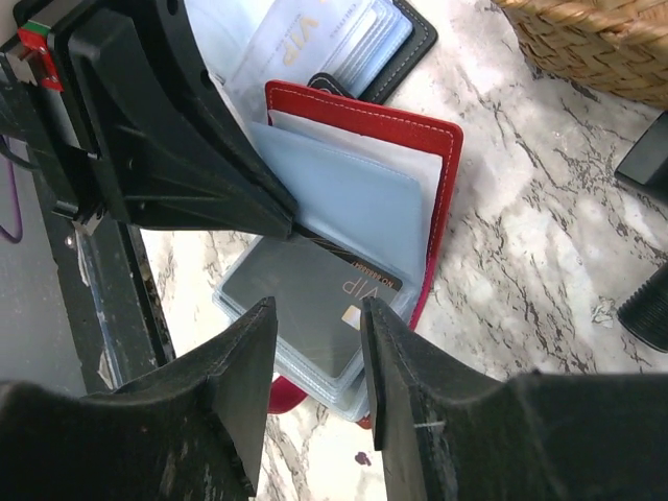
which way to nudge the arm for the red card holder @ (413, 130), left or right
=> right
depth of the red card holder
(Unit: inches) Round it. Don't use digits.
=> six inches
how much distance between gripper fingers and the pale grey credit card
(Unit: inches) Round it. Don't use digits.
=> two inches
